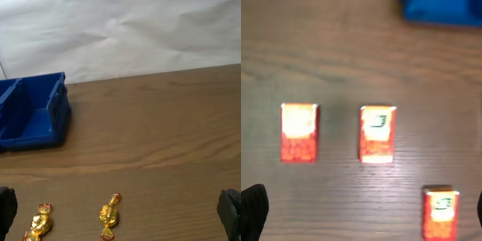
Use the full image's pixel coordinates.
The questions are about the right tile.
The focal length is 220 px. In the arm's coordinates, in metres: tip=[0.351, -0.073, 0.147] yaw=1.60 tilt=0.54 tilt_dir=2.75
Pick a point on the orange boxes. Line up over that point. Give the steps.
Orange boxes: at (299, 133)
Going straight down, the gripper lands at: (344, 153)
Gap right in the image ≈ -0.048 m
Gap up in the image ≈ 0.023 m
Image right, in the arm's axes = (cos(yaw), sin(yaw)) = (cos(1.60), sin(1.60)) = (-0.029, 1.000)
Image up, in the arm's axes = (-sin(yaw), cos(yaw)) = (-1.000, -0.029)
Move = gap right · image right + gap up · image up = -0.048 · (-0.029, 1.000) + 0.023 · (-1.000, -0.029) = (-0.022, -0.049) m
Goal = tip + move = (0.351, -0.073) + (-0.022, -0.049) = (0.329, -0.122) m
Distance to move = √((-0.022)² + (-0.049)²) = 0.054 m
Lined up before the move (within 0.02 m)? 0.054 ≥ 0.02, so no
